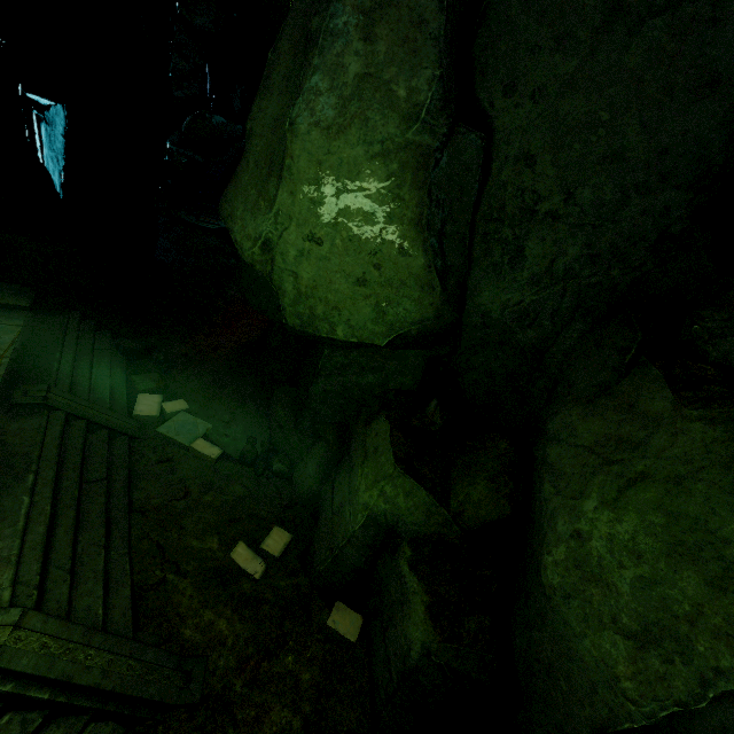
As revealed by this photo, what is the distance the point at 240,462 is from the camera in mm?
7402

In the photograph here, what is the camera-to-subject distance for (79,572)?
468 centimetres

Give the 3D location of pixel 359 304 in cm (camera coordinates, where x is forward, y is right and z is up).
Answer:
(487, -10, 83)

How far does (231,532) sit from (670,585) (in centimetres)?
582

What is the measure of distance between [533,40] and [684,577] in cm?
537

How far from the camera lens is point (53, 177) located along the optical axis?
938 cm

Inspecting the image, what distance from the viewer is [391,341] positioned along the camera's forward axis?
499cm

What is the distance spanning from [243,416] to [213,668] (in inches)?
181

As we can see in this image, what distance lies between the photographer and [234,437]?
308 inches

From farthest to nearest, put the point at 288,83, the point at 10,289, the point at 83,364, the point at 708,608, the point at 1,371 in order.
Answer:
1. the point at 10,289
2. the point at 83,364
3. the point at 1,371
4. the point at 288,83
5. the point at 708,608

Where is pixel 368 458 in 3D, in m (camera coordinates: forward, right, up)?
(5.45, 0.03, -1.35)

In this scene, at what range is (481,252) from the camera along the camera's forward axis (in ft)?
16.1

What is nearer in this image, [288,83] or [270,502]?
[288,83]

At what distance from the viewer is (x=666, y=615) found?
2900 millimetres

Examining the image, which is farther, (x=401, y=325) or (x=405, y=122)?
(x=401, y=325)

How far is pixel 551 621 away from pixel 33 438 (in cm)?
722

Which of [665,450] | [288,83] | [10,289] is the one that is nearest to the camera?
[665,450]

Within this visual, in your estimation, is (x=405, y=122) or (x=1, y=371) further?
(x=1, y=371)

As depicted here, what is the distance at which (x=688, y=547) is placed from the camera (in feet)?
9.76

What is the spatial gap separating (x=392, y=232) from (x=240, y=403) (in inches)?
235

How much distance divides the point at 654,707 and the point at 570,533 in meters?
1.25

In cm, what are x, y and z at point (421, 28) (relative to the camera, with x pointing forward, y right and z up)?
(376, 56, 348)

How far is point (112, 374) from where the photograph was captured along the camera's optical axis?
8.28m
